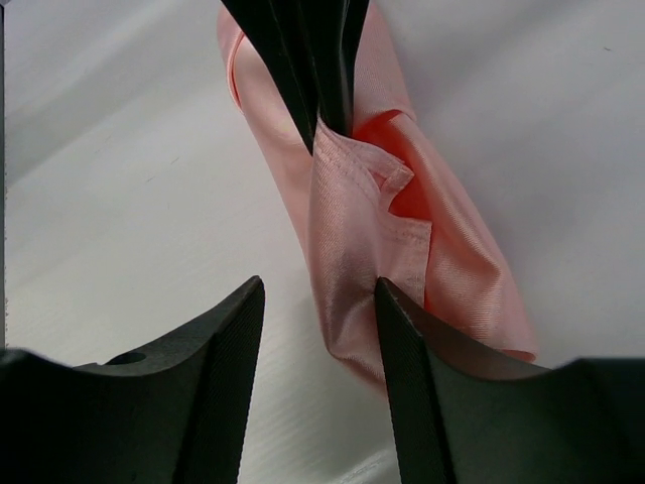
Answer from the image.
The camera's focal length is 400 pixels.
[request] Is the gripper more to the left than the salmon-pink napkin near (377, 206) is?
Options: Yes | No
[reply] Yes
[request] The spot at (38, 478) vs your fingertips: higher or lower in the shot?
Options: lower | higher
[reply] lower
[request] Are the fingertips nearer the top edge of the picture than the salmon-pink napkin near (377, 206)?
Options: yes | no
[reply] no
